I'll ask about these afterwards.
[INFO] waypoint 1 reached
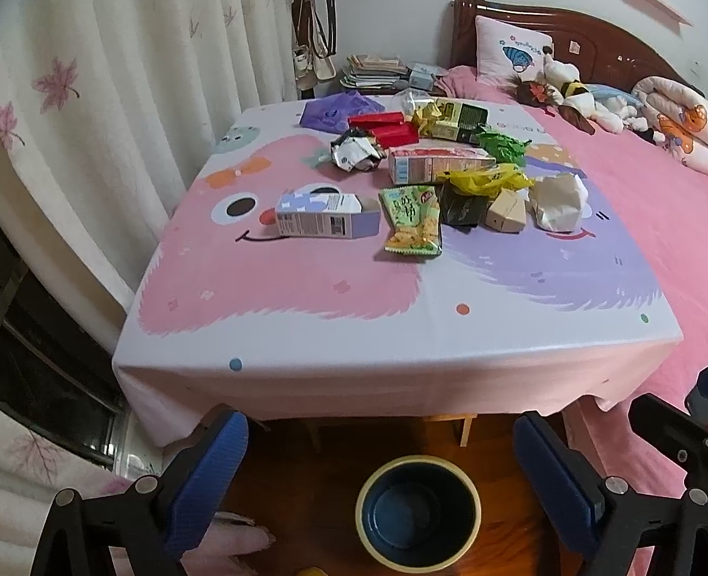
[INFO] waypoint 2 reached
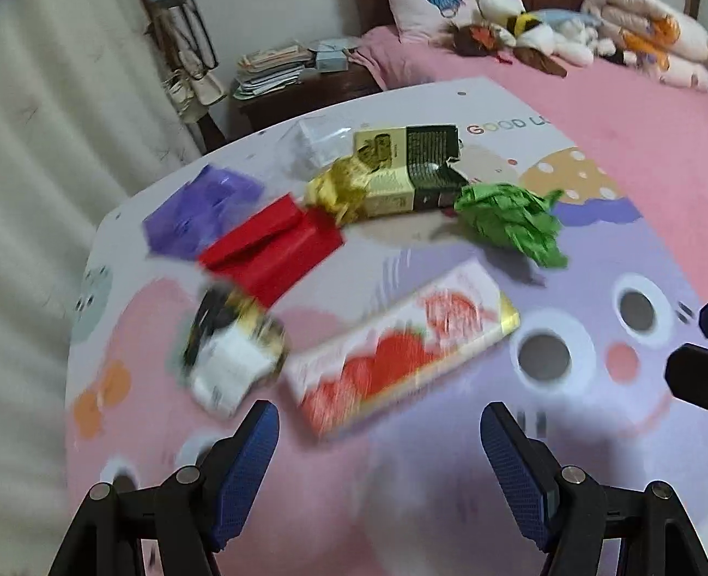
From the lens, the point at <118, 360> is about 258 millimetres away.
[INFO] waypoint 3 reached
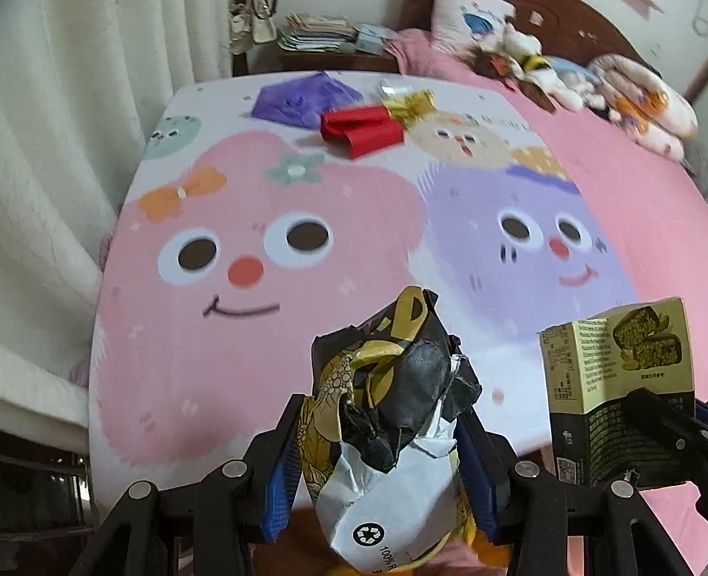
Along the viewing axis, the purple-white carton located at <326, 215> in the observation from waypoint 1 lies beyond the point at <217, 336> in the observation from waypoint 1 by 63 millimetres.
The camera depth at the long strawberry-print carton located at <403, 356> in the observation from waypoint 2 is 183 millimetres.
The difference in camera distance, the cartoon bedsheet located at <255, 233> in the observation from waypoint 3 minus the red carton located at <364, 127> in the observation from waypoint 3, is -91 millimetres.
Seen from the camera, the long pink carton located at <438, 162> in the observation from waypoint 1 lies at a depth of 404 millimetres.
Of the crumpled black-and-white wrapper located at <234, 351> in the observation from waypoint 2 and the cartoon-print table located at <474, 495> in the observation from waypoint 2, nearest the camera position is the cartoon-print table.
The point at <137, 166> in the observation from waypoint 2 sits 612 millimetres from the camera.
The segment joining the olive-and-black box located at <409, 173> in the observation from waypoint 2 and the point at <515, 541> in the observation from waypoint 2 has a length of 283 millimetres.
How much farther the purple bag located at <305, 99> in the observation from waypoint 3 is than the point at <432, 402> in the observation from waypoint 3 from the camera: 363 millimetres.
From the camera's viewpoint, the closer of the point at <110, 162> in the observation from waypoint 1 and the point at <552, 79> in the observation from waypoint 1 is the point at <110, 162> in the observation from waypoint 1.
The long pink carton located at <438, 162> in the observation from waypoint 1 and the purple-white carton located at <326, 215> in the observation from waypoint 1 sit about 169 millimetres from each other.
